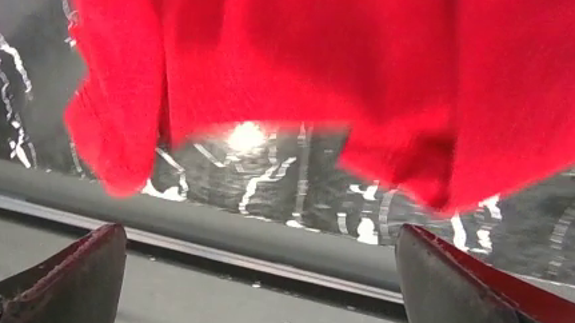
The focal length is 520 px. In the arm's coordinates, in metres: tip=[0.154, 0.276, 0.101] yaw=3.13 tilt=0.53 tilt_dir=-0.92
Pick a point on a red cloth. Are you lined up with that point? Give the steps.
Red cloth: at (471, 4)
Where the gripper would land: (332, 126)
Offset right in the picture: about 0.048 m
Offset up in the picture: about 0.057 m
Picture right, in the arm's axes = (cos(yaw), sin(yaw)) = (cos(3.13), sin(3.13)) = (-1.000, 0.012)
Picture up, in the arm's axes = (-sin(yaw), cos(yaw)) = (-0.012, -1.000)
Move = offset right * picture right + offset up * picture up = 0.048 * (-1.000, 0.012) + 0.057 * (-0.012, -1.000) = (-0.049, -0.056) m
New position = tip + move = (0.154, 0.276) + (-0.049, -0.056) = (0.105, 0.220) m
Distance to move = sqrt((-0.049)^2 + (-0.056)^2) = 0.074 m
Lined up (within 0.02 m)? 0.074 >= 0.02, so no
